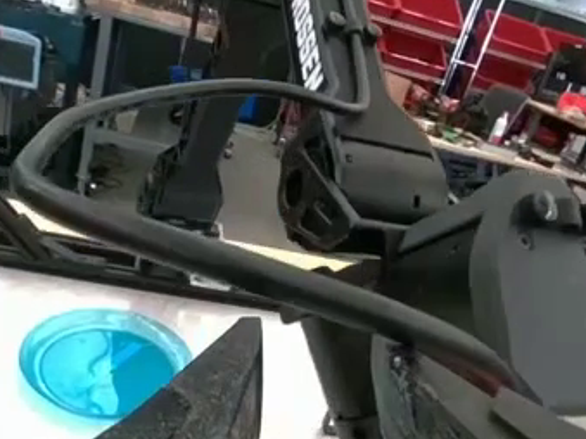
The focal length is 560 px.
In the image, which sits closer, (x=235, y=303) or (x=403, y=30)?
(x=235, y=303)

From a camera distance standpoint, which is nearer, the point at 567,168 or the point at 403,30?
the point at 567,168

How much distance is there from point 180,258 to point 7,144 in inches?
109.30

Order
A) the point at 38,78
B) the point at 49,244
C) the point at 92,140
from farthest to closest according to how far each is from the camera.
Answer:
the point at 92,140
the point at 38,78
the point at 49,244

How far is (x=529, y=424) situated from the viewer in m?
0.064

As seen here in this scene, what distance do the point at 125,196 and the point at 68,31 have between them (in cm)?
81.5

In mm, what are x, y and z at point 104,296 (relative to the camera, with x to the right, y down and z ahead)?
(-205, 83, 589)

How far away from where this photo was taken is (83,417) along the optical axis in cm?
43.0

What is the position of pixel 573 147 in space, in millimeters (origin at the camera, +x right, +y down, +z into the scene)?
(1782, -455, 3695)

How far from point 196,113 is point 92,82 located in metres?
2.238

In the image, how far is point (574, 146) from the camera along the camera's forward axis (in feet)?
12.118

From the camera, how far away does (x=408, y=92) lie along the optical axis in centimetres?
327.4

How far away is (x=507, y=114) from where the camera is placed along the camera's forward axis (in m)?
3.461

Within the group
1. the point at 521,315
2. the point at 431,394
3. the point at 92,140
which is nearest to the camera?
the point at 431,394

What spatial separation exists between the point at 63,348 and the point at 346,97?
14.39 inches

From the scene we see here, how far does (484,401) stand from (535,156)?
3.632 metres

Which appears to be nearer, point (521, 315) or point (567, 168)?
point (521, 315)

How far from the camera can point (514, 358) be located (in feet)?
0.519

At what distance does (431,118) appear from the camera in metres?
3.334

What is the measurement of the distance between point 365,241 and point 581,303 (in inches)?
3.09

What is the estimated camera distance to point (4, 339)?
482mm

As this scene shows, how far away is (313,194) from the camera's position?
0.245m

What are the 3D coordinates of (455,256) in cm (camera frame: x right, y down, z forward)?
(5.2, 1.2, 18.5)
